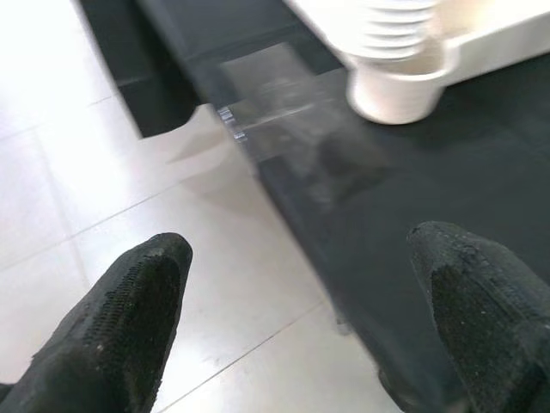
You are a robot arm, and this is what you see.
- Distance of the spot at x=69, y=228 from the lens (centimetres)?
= 96.8
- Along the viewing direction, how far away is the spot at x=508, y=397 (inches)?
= 2.4
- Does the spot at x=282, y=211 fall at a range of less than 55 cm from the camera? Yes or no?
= Yes.
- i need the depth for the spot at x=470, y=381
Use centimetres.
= 7.2
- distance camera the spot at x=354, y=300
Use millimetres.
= 209
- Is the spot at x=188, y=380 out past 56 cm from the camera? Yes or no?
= Yes.
